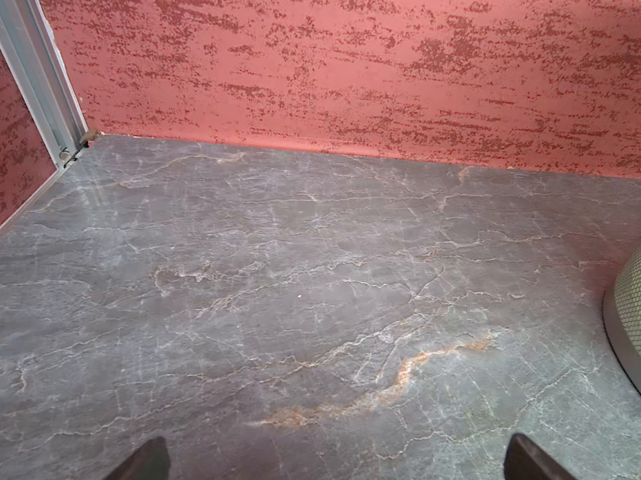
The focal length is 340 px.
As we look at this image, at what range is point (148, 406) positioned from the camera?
191mm

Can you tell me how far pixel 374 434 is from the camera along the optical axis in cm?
18.6

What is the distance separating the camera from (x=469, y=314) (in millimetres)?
253

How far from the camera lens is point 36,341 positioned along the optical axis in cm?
21.5

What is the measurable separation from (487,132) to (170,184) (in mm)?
379

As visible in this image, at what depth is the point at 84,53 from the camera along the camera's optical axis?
0.389 metres

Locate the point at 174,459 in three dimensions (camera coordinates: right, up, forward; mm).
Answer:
(-74, -105, 171)

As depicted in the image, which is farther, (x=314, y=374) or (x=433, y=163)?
(x=433, y=163)

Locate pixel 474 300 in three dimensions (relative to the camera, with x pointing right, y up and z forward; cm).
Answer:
(12.3, -4.6, 26.4)

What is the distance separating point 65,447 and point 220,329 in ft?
0.309

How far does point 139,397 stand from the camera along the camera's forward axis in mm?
194

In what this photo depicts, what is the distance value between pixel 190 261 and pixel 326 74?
251 millimetres

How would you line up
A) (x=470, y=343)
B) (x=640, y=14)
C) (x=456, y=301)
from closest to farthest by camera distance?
(x=470, y=343) < (x=456, y=301) < (x=640, y=14)

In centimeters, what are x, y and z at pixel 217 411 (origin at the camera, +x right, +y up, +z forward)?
(-5.8, -9.1, 19.1)

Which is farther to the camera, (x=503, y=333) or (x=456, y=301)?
(x=456, y=301)

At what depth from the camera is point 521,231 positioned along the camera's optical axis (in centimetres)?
33.5

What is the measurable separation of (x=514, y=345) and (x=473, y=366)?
0.133 ft

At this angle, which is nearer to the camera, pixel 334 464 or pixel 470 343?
pixel 334 464

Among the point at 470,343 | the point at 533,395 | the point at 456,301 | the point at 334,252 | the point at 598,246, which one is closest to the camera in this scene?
the point at 533,395

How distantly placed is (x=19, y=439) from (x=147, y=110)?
35.0 cm

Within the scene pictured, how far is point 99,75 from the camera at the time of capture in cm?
40.2

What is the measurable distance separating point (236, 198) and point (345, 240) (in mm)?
115

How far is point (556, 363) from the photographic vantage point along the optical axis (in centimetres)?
22.6
